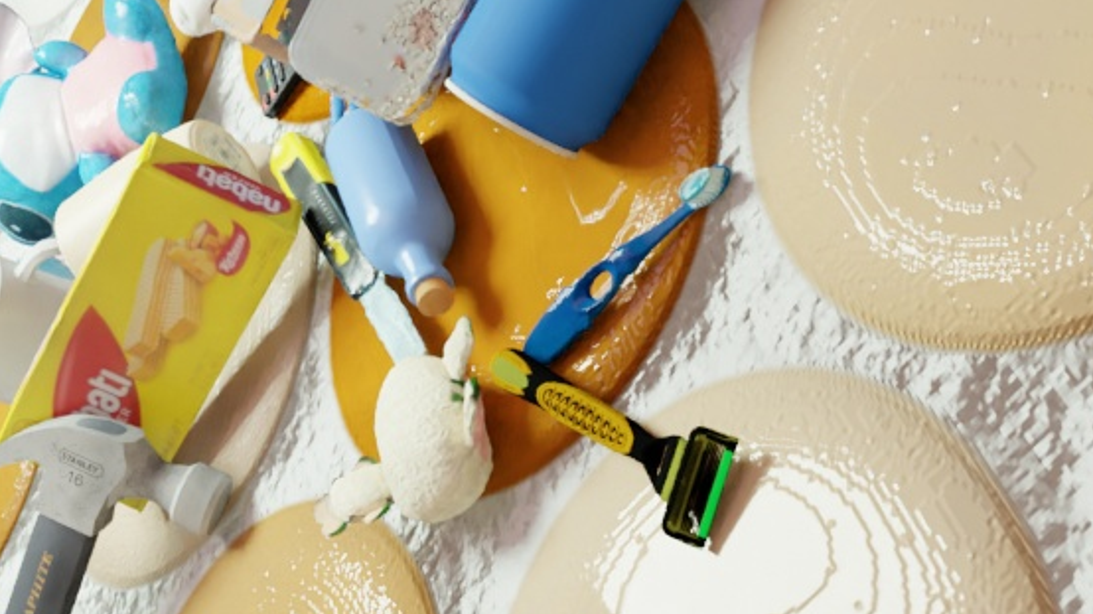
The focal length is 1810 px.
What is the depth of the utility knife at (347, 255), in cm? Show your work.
Opposite edges: (282, 137), (405, 359)
True size across the view ≈ 13.2 cm
Apparent size = √((405 − 282)² + (359 − 137)²) = 254 px
Distance = focal length × true size ÷ apparent size = 1810 × 13.2 ÷ 254 = 94.1 cm
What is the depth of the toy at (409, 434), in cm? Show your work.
Opposite edges: (467, 317), (359, 522)
True size across the view ≈ 10.2 cm
Apparent size = √((467 − 359)² + (522 − 317)²) = 232 px
Distance = focal length × true size ÷ apparent size = 1810 × 10.2 ÷ 232 = 79.6 cm
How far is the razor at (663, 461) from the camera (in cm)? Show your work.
Opposite edges: (495, 381), (729, 477)
True size across the view ≈ 10.2 cm
Apparent size = √((729 − 495)² + (477 − 381)²) = 253 px
Distance = focal length × true size ÷ apparent size = 1810 × 10.2 ÷ 253 = 73.0 cm
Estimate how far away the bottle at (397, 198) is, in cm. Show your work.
Opposite edges: (350, 107), (442, 314)
True size across the view ≈ 11.1 cm
Apparent size = √((442 − 350)² + (314 − 107)²) = 227 px
Distance = focal length × true size ÷ apparent size = 1810 × 11.1 ÷ 227 = 88.5 cm
